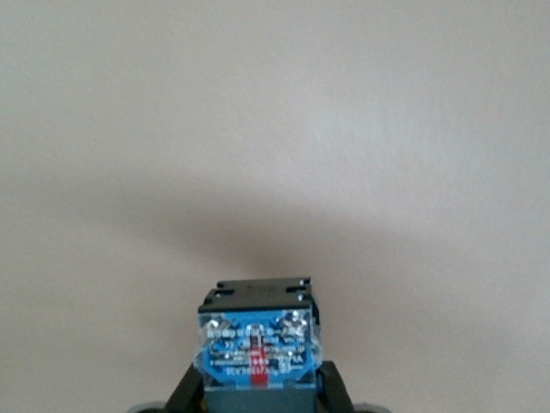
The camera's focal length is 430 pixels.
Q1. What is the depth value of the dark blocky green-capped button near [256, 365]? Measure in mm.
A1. 122 mm

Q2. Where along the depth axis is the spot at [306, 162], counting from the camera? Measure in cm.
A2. 27.1 cm

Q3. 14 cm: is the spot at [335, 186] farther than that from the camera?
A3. Yes

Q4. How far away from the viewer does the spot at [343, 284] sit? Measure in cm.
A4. 27.5 cm

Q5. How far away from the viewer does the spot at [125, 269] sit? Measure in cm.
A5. 28.5 cm

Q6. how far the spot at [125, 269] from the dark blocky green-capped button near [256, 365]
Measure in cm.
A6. 18.8 cm

